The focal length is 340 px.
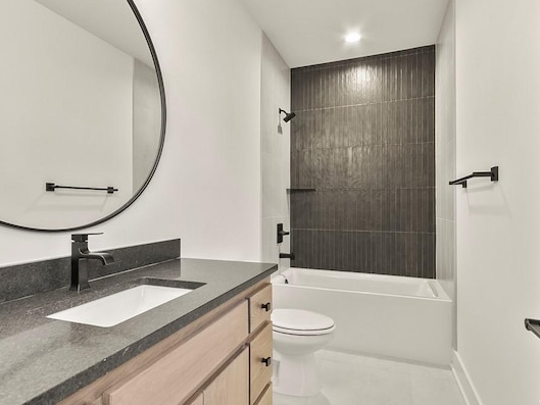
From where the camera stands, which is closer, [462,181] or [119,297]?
[119,297]

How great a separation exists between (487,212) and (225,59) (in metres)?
1.75

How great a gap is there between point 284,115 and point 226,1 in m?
1.38

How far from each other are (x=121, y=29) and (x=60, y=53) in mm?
326

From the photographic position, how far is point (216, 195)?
2.09 metres

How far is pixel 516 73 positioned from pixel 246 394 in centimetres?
147

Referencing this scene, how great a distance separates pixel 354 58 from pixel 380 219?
1.66 metres

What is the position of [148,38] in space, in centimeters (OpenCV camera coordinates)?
(-53, -72, 146)

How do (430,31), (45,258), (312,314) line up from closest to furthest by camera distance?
1. (45,258)
2. (312,314)
3. (430,31)

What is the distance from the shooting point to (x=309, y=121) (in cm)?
365

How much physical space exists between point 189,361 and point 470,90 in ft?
6.59

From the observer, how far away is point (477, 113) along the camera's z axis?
1.80 meters

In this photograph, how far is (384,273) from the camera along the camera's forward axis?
3.39 meters

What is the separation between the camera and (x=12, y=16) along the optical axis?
0.96 m

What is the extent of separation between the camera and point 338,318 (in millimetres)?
2723

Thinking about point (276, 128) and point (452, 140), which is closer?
point (452, 140)

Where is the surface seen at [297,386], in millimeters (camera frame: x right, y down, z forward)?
(166, 1122, 2092)

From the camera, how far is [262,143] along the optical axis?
2.86m

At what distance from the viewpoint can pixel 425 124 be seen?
3.25m

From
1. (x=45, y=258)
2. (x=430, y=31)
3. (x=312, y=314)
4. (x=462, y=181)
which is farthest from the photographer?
(x=430, y=31)

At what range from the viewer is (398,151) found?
131 inches

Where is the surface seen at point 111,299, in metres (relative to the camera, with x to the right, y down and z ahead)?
(-0.49, 0.30, 1.03)
